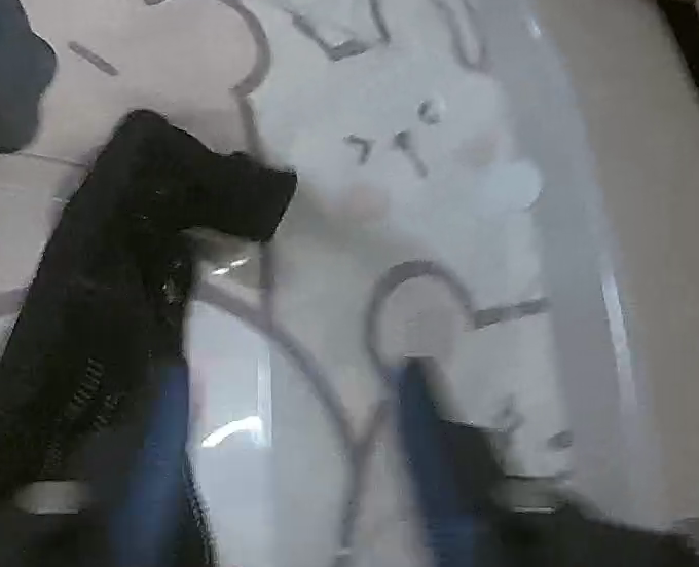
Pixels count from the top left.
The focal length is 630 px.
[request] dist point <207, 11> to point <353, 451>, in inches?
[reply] About 11.8 inches.
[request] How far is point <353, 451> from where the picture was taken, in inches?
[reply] About 14.1 inches.
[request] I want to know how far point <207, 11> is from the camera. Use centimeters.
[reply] About 39.4 centimeters.
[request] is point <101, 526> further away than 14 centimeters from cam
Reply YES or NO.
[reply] NO.
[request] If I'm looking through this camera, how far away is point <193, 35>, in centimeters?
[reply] About 38.2 centimeters.
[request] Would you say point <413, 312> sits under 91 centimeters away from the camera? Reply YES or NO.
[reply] YES.
